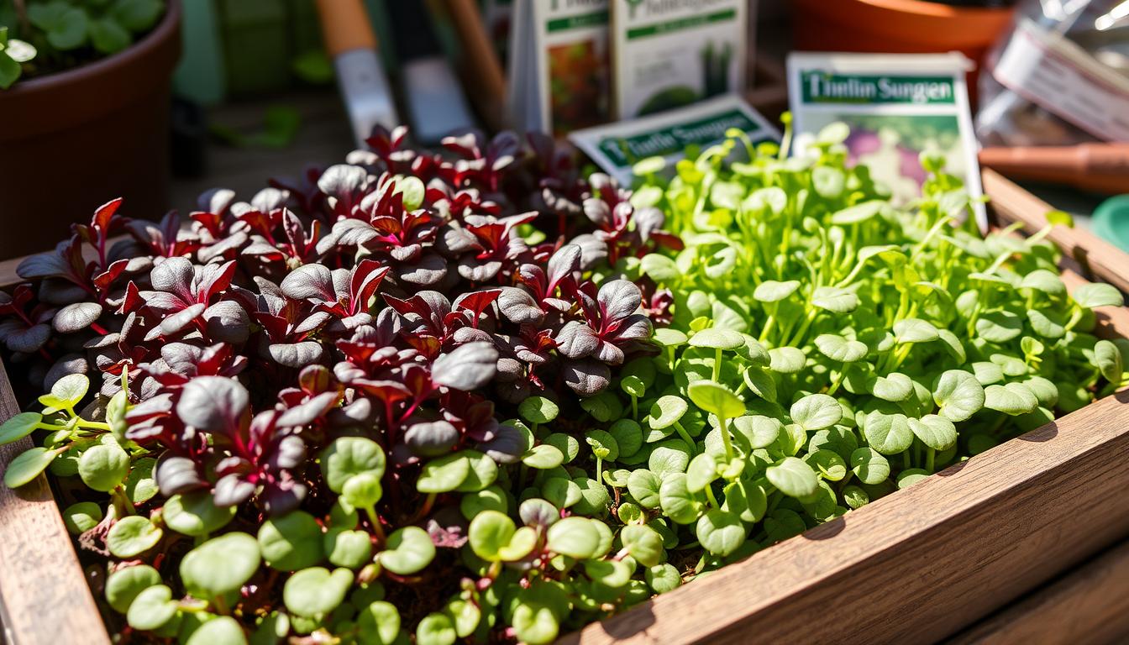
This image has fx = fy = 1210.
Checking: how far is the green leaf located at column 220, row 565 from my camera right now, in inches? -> 12.2 in
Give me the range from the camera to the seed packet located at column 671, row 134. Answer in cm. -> 53.0 cm
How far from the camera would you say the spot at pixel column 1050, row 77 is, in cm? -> 53.9 cm
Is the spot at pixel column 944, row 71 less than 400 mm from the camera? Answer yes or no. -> no
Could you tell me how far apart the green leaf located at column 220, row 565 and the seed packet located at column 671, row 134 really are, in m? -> 0.295 m
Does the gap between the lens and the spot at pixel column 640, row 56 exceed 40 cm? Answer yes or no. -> yes
